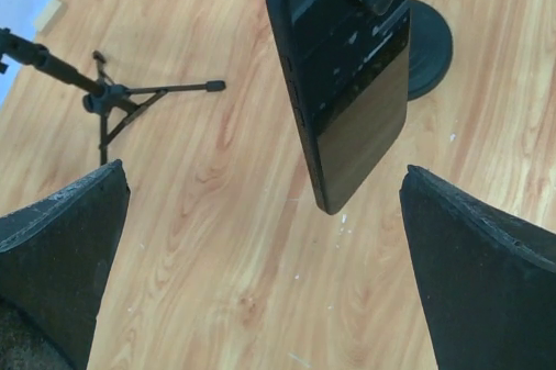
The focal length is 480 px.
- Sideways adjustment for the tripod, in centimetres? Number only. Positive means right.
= -16.5
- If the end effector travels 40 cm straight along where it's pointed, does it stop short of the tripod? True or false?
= false
